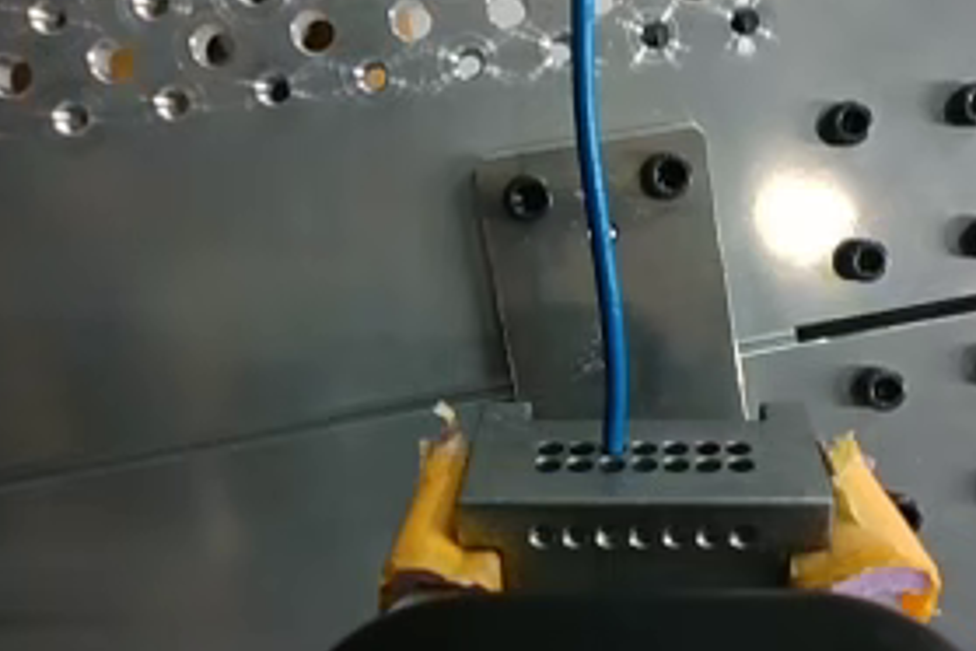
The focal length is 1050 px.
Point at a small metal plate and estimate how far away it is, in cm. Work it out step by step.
Pixel: (690, 512)
Edges: (463, 498), (830, 498)
Size in pixels = 830 - 463 = 367 px
Actual size ~ 4.2 cm
Distance = focal length * actual size / size in pixels = 1050 * 4.2 / 367 = 12.0 cm
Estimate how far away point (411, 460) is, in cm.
23.0
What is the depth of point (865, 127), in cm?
23.1
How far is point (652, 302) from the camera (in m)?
0.228
